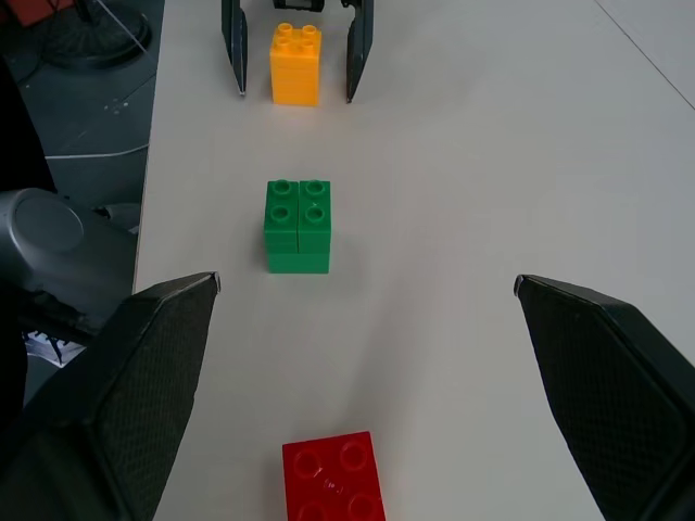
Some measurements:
Query: Estimate the distance from the camera to the spot at column 277, row 200. [centimeters]
Result: 19.8cm
Query: With the spot at column 142, row 475 as zero, what's the depth of the spot at column 318, row 394? [centimeters]
Result: 12.3cm
Query: Of the spot at column 64, row 237 and the spot at column 312, row 434, is the latter farther from the camera? Answer yes or no.
Result: no
